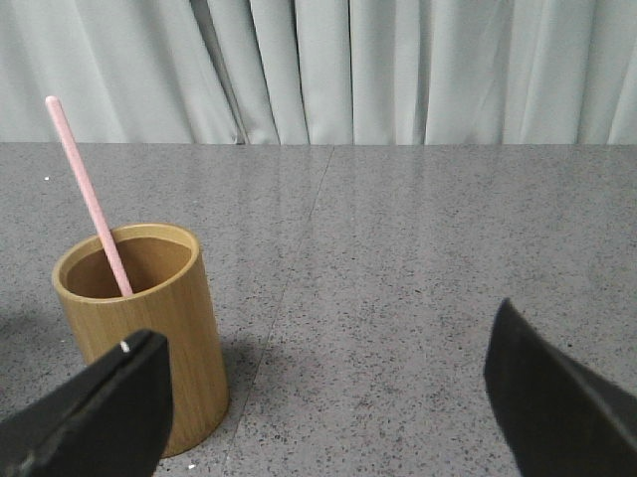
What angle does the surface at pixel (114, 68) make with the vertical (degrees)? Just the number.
2

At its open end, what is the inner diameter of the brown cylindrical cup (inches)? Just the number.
3.0

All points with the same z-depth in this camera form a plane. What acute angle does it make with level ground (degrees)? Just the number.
58

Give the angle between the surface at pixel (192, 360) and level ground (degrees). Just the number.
89

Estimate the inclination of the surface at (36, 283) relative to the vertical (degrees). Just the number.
90

